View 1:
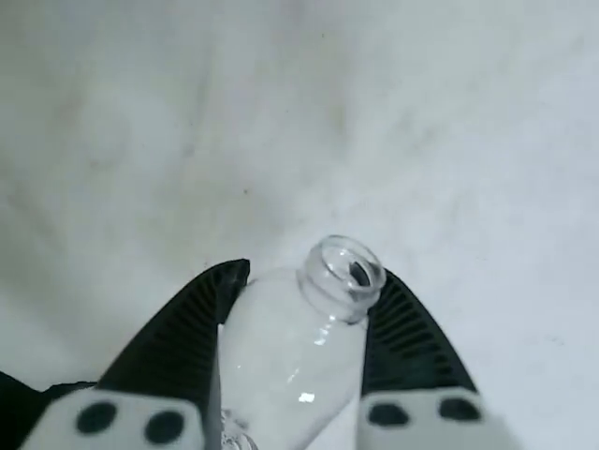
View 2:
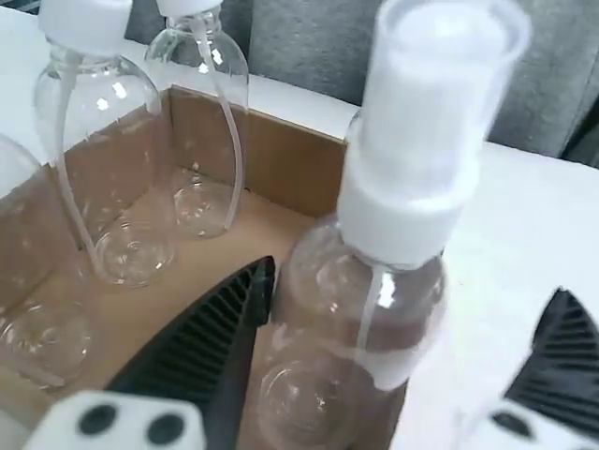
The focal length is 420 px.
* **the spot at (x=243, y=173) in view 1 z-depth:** 16cm
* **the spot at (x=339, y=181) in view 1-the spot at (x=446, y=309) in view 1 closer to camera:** the spot at (x=339, y=181) in view 1
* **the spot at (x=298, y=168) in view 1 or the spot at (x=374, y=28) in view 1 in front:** the spot at (x=374, y=28) in view 1
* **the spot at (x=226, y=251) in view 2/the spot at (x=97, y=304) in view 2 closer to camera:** the spot at (x=97, y=304) in view 2
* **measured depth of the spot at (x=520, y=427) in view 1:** 22cm
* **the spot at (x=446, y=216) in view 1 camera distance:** 16cm
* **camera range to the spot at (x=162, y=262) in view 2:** 21cm
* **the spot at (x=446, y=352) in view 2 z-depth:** 20cm
